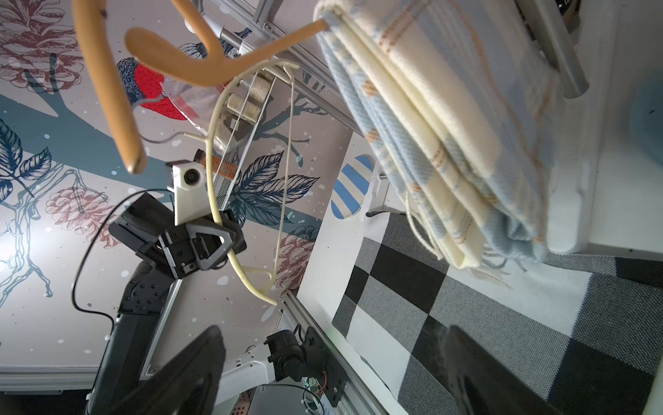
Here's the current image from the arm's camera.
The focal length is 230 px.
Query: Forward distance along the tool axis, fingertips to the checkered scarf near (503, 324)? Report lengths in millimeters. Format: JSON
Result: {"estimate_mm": 160}
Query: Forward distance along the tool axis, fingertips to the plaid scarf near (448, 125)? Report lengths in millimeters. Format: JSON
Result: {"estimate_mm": 83}
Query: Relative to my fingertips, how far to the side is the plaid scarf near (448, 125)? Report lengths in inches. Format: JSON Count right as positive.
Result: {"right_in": 2.7}
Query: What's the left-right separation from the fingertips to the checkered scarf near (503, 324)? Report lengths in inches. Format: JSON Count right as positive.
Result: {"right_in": 9.3}
